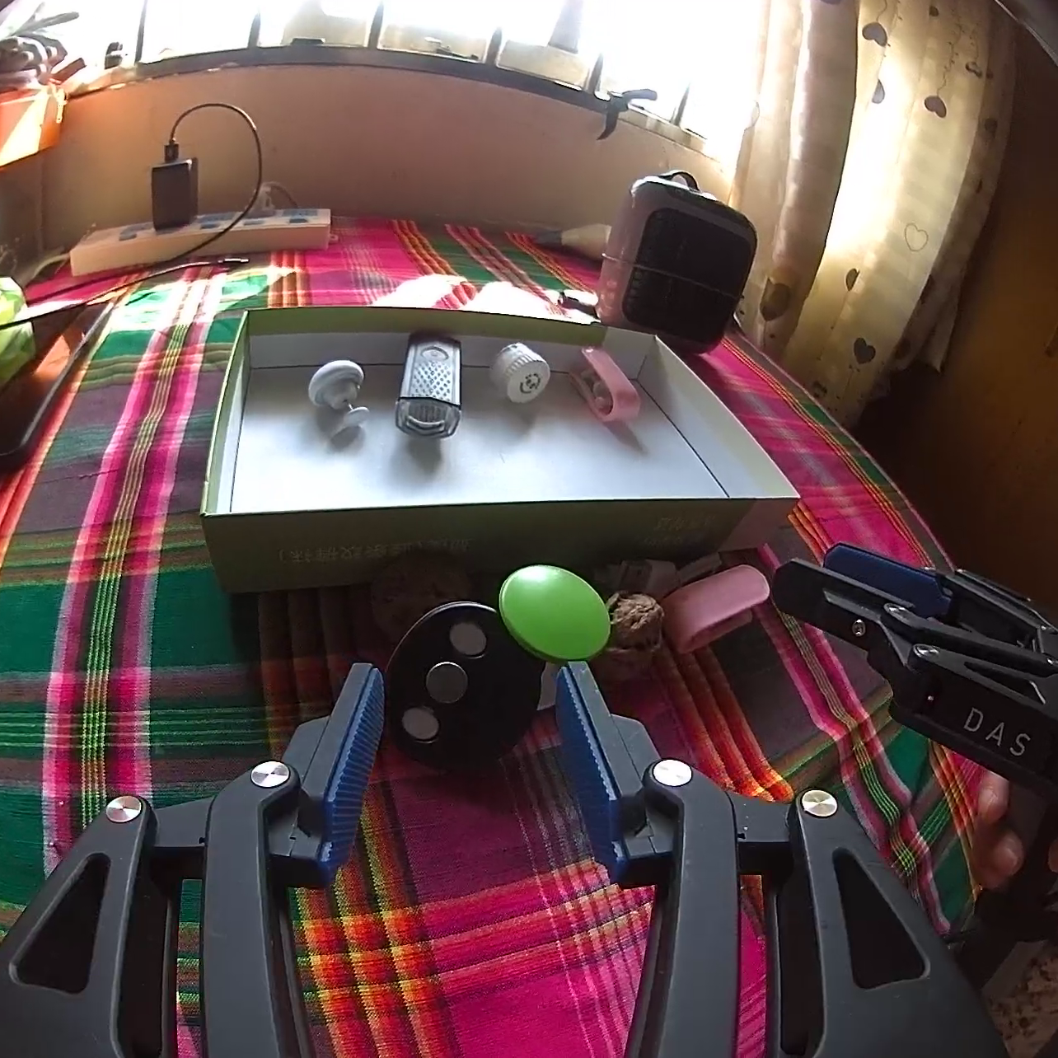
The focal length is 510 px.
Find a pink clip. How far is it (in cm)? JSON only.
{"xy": [607, 385], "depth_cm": 24.9}
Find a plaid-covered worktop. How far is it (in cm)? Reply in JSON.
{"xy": [58, 647], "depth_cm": 12.4}
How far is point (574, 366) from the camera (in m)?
0.283
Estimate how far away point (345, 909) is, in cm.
10.1
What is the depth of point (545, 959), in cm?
9.9
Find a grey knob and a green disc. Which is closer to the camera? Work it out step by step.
Grey knob: pixel (338, 391), depth ≈ 20.9 cm
Green disc: pixel (554, 614), depth ≈ 13.7 cm
Comparison: 13.7 < 20.9
Closer to the camera: green disc
